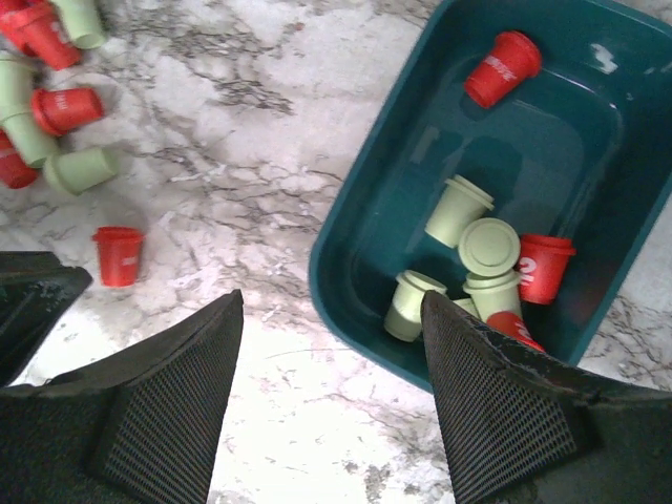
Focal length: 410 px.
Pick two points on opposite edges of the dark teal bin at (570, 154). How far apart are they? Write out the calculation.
Actual span: about 16.3 cm
Edges: (377, 121), (636, 253)
Span in pixels = sqrt((636 - 377)^2 + (253 - 121)^2) = 291 px
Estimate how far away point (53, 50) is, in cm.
32.2
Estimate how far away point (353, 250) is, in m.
0.305
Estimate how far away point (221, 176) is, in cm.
32.7
